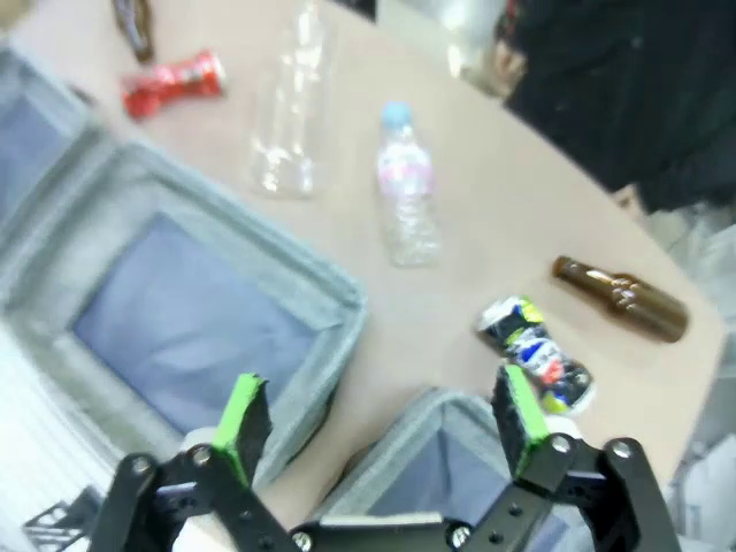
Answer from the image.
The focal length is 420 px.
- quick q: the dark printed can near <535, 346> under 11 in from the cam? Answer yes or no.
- no
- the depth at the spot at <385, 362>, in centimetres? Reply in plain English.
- In camera coordinates, the spot at <385, 362> has a depth of 40 cm.
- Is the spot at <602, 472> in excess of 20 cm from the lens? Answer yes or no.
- no
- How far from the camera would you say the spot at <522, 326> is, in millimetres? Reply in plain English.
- The spot at <522, 326> is at a depth of 369 mm.
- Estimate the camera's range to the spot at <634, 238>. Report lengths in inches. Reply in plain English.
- From where the picture was taken, the spot at <634, 238> is about 18 in away.
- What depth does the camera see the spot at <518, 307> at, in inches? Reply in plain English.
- The spot at <518, 307> sits 14 in from the camera.
